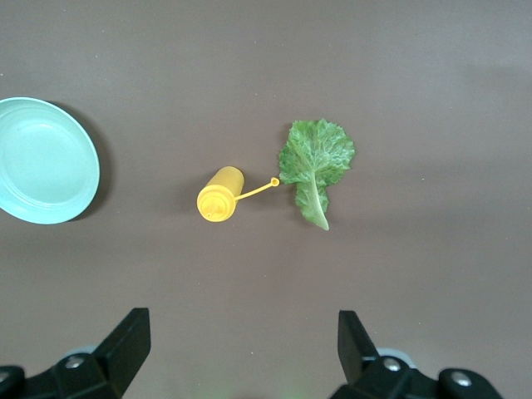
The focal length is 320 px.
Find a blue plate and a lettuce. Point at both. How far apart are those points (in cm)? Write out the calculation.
Blue plate: pixel (48, 157), depth ≈ 51.4 cm
Lettuce: pixel (317, 154), depth ≈ 49.7 cm
Gap in the image plane ≈ 42.9 cm
Depth gap = 51.4 - 49.7 = 1.7 cm
Straight-line distance = √(gap in the image plane² + depth gap²) = √(42.9² + 1.7²) = 42.9 cm
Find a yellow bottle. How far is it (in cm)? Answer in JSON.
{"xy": [219, 197], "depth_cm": 37.9}
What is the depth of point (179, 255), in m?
0.565
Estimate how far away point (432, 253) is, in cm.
56.2
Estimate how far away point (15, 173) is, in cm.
52.0
